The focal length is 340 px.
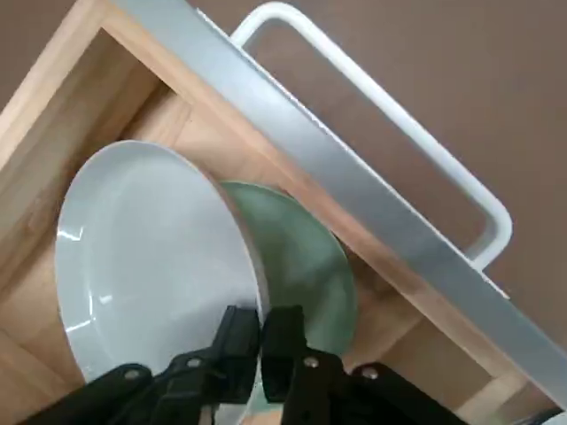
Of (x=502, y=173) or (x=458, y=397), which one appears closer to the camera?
(x=458, y=397)

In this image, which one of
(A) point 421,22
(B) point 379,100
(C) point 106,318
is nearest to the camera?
(B) point 379,100

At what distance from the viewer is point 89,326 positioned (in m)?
0.222

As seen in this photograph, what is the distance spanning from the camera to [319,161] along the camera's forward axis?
0.394 feet

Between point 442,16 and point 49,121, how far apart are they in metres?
0.397

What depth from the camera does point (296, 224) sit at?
0.238 meters

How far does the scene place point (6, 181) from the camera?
185mm

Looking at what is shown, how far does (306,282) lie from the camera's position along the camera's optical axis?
0.248 meters

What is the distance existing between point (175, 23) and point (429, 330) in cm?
24.6

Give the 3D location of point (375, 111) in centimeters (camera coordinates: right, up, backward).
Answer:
(10.4, 12.4, -40.2)

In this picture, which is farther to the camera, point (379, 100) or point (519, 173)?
point (519, 173)

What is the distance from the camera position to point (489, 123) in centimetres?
39.6

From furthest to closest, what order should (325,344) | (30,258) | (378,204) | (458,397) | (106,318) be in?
(30,258), (325,344), (106,318), (458,397), (378,204)

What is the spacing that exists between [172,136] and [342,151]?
17.3 cm

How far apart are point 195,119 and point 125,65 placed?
6.2 cm

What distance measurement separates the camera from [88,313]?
22.3 cm

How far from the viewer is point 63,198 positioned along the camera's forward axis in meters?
0.251

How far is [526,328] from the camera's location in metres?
0.133

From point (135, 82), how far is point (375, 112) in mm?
275

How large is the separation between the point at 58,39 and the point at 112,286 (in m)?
0.142

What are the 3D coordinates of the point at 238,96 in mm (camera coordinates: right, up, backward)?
(-16, 41, -118)

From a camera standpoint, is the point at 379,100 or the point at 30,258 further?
the point at 30,258

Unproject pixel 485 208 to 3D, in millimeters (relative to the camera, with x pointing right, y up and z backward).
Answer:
(98, 4, -167)
